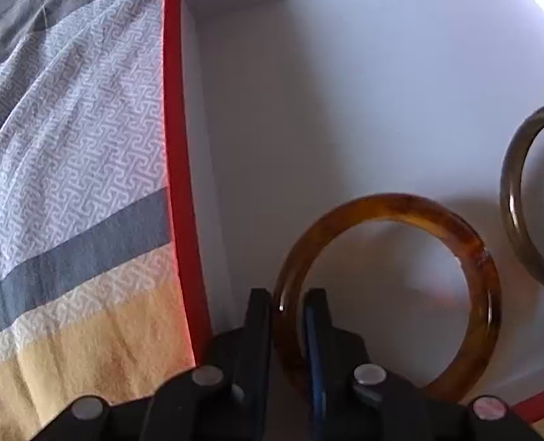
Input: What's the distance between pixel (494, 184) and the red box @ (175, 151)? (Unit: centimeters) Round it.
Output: 12 cm
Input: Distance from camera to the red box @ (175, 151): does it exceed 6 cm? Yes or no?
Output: Yes
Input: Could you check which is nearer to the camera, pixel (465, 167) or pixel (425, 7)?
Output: Pixel (465, 167)
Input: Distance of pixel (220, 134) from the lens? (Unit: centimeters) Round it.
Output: 16 cm
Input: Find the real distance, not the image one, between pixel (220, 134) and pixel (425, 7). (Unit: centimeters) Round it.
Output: 13 cm
